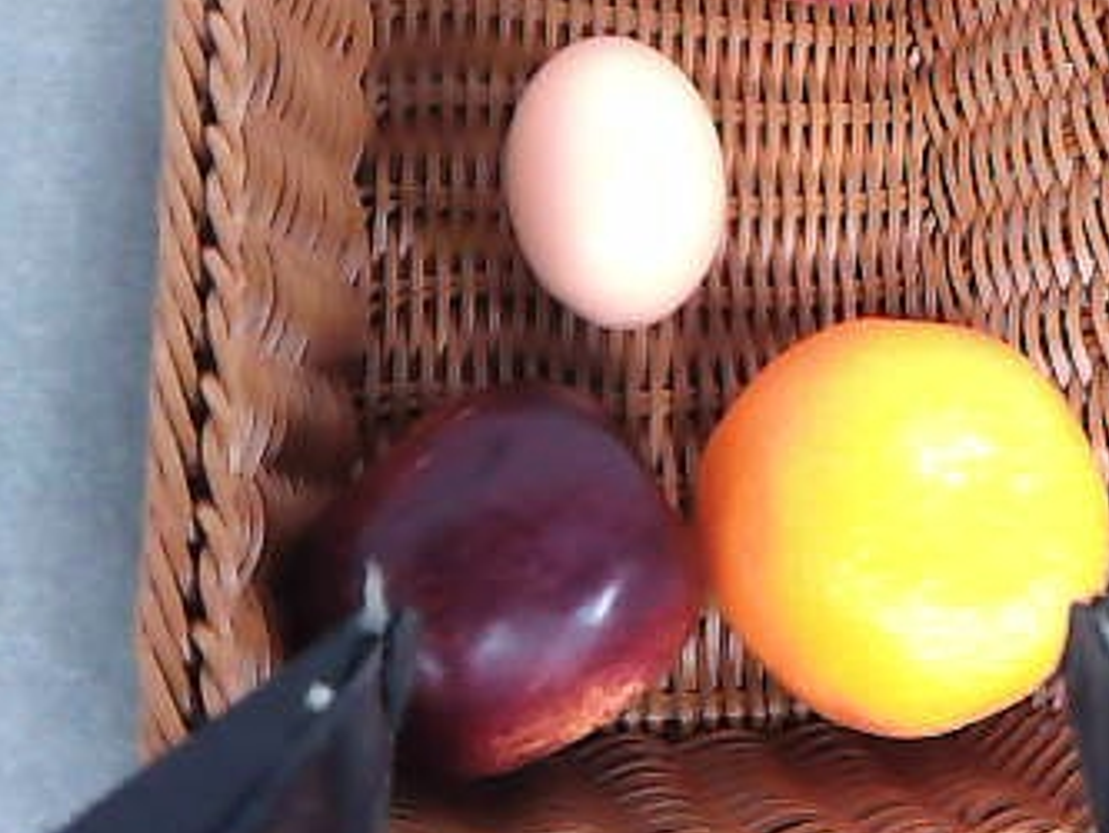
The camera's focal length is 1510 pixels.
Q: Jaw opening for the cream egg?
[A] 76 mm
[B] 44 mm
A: B
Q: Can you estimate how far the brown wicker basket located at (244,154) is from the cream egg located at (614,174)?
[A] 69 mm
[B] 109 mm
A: A
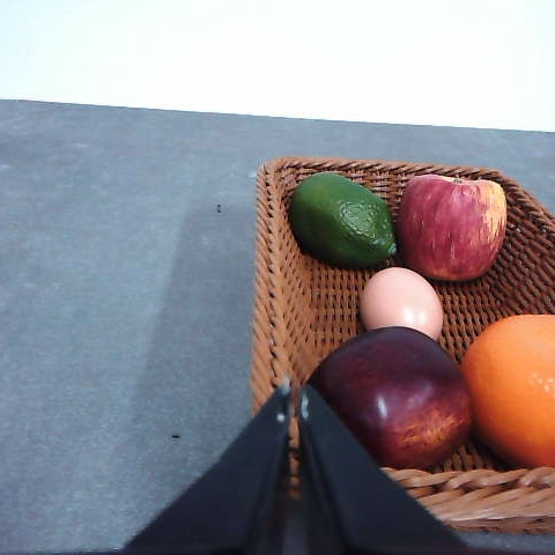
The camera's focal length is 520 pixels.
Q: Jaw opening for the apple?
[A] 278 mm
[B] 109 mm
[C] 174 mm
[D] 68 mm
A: D
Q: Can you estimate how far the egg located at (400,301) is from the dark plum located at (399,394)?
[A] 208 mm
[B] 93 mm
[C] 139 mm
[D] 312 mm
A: B
